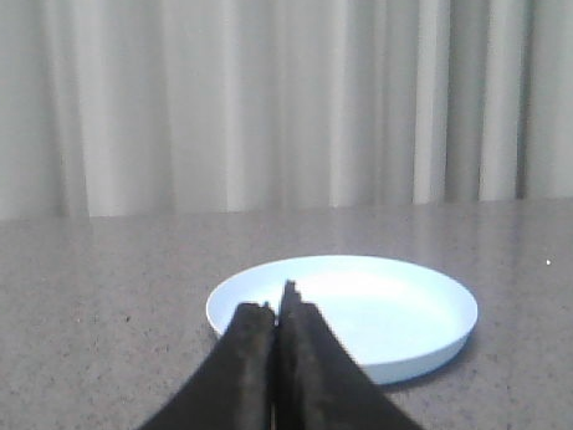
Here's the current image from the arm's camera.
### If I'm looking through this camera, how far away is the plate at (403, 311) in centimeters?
About 45.4 centimetres.

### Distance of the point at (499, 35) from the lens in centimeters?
About 74.1 centimetres.

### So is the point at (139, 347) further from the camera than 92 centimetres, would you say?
No.

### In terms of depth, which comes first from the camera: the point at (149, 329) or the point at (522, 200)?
The point at (149, 329).

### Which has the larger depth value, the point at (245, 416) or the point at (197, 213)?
The point at (197, 213).

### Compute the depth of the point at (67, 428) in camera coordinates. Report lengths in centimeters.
About 32.2 centimetres.

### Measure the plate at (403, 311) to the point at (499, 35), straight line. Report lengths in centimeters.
About 44.2 centimetres.

